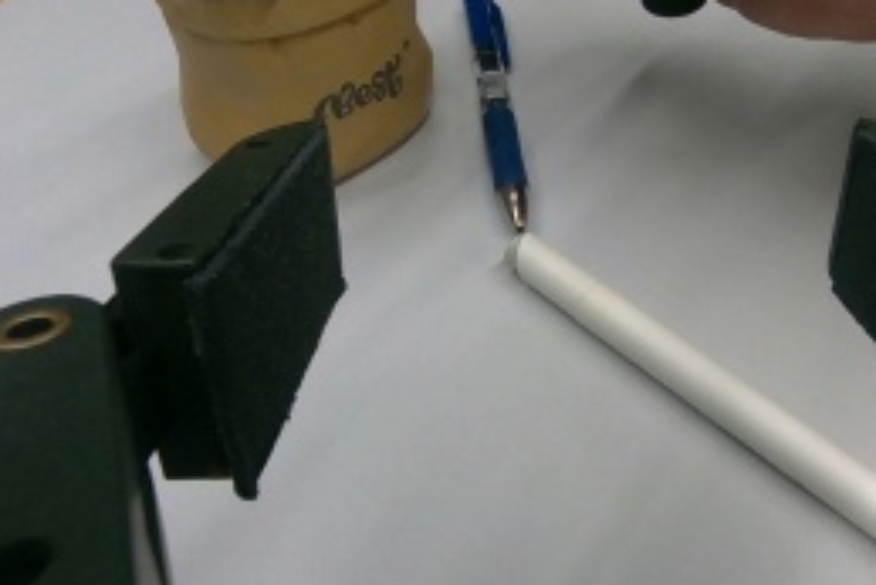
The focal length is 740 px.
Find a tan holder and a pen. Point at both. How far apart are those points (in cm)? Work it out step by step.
Tan holder: pixel (302, 55), depth ≈ 21.1 cm
Pen: pixel (481, 11), depth ≈ 30.7 cm
Difference across the image ≈ 5.8 cm
Depth difference = 30.7 - 21.1 = 9.6 cm
Distance = sqrt(difference across the image^2 + depth difference^2) = sqrt(5.8^2 + 9.6^2) = 11.2 cm
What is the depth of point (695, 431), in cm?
18.5
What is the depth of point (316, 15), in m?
0.205
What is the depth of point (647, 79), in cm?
28.9
